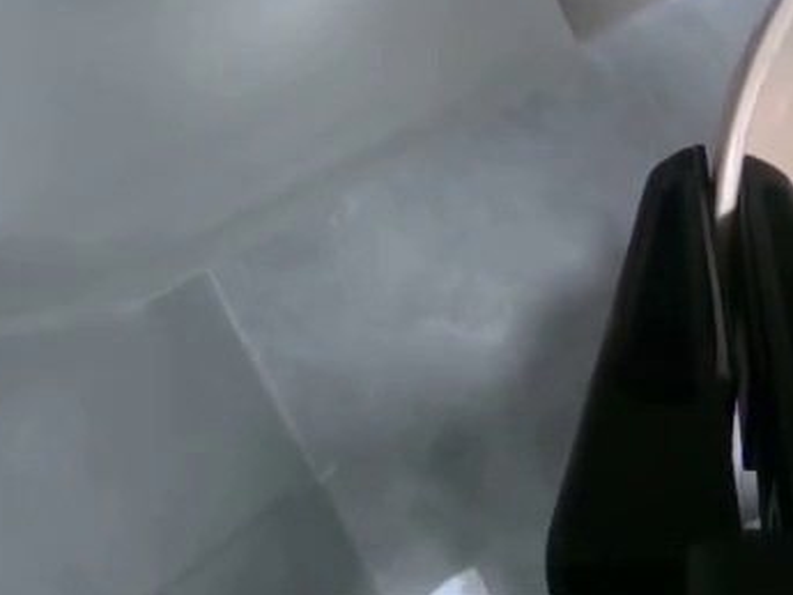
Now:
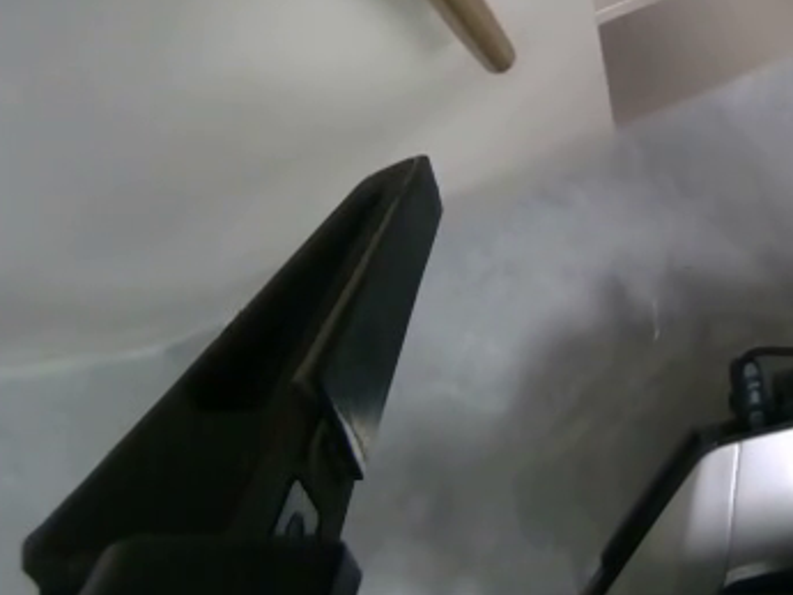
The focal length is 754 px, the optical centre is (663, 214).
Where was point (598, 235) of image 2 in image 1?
[579, 156]
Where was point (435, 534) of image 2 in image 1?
[443, 468]
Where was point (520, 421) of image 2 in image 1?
[517, 351]
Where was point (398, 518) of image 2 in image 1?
[405, 455]
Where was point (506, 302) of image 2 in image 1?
[491, 232]
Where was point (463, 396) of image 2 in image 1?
[456, 330]
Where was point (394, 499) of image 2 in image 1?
[398, 438]
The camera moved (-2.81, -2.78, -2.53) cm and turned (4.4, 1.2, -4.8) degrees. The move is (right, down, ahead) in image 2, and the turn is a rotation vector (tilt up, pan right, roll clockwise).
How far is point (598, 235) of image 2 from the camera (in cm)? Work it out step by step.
Match in image 1: (579, 156)
Lens distortion: small
Without the rotation = (579, 156) rotated by (-4.4, -1.2, 4.8) degrees = (566, 206)
Disparity in x = 566 - 598 = -32 px
Pixels from centre = 566 - 663 = -97 px
Depth = (focal length * move right - pixels from centre * move ahead) / disparity = (754 * (-2.81) - (-97) * (-2.53)) / (-32) = (-2118.74 - 245.41) / (-32) = -2364.15 / (-32) = 73.9 cm
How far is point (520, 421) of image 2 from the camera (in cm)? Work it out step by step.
Match in image 1: (517, 351)
Lens distortion: small
Without the rotation = (517, 351) rotated by (-4.4, -1.2, 4.8) degrees = (484, 399)
Disparity in x = 484 - 520 = -36 px
Pixels from centre = 484 - 663 = -179 px
Depth = (focal length * move right - pixels from centre * move ahead) / disparity = (754 * (-2.81) - (-179) * (-2.53)) / (-36) = (-2118.74 - 452.87) / (-36) = -2571.61 / (-36) = 71.4 cm
